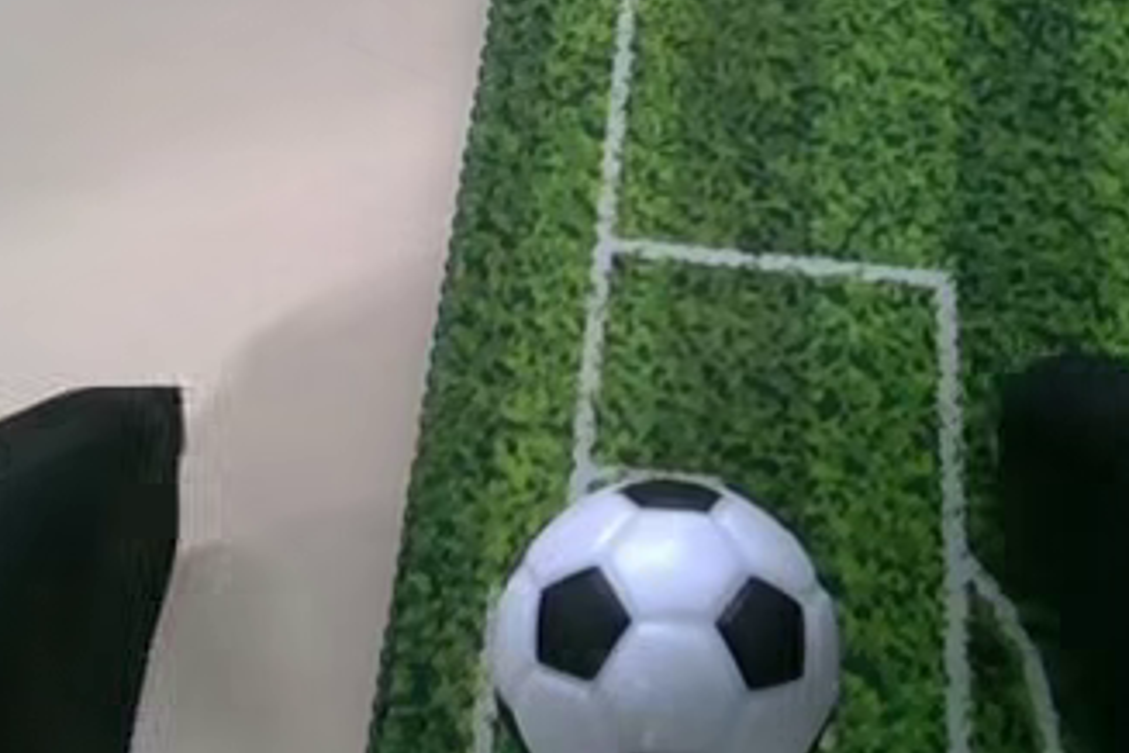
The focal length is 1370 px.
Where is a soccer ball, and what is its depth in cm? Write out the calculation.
Location: (668, 626)
Endpoints: (525, 750), (810, 560)
Size in the image = √((810 − 525)² + (750 − 560)²) = 343 px
Real size ≈ 2.2 cm
Distance = focal length × real size ÷ size in the image = 1370 × 2.2 ÷ 343 = 8.8 cm
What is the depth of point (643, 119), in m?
0.12
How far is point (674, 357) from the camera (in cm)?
11.1
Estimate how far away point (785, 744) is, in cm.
8.5
